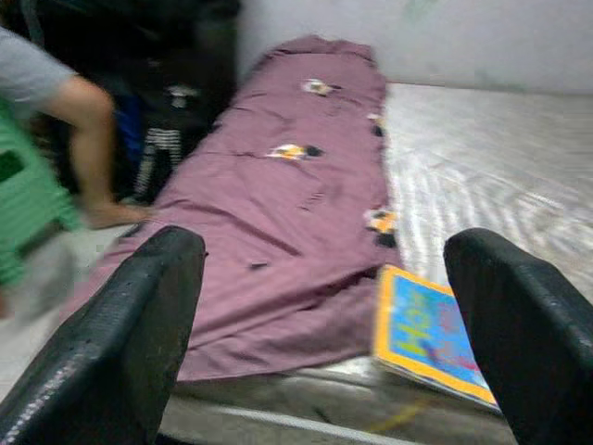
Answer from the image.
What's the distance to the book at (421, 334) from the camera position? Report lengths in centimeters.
47.3 centimeters.
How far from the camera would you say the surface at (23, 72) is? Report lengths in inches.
37.6 inches.
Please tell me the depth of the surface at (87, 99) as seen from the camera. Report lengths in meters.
1.025 meters.
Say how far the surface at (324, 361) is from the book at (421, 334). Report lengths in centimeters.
12.5 centimeters.
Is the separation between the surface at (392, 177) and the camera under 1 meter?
Yes.
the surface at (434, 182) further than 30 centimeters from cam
Yes.
